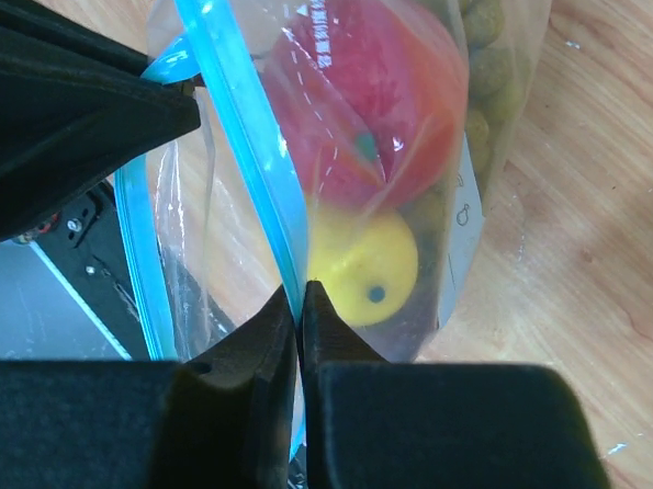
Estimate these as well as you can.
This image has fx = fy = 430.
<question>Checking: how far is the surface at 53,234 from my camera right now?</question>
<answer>about 47.3 centimeters</answer>
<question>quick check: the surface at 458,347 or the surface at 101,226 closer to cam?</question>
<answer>the surface at 458,347</answer>
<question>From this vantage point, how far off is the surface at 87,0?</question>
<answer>about 40.9 centimeters</answer>
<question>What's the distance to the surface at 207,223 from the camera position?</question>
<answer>about 40.1 centimeters</answer>
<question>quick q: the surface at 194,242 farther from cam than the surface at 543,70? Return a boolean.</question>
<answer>true</answer>
